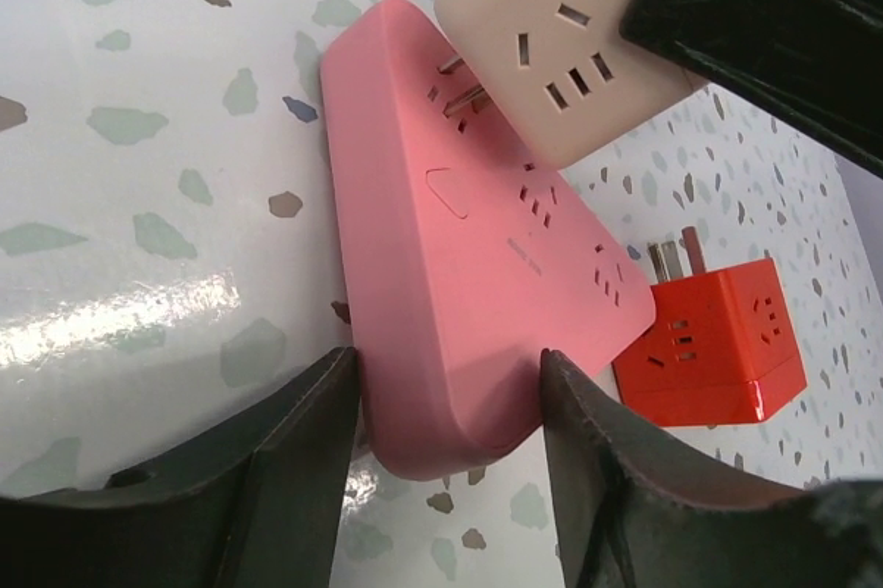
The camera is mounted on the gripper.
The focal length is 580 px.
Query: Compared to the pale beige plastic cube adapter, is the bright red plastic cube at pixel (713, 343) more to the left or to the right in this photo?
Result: right
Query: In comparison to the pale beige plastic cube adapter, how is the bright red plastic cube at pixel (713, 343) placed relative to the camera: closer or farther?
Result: farther
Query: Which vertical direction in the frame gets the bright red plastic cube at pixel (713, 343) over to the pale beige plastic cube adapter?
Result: up
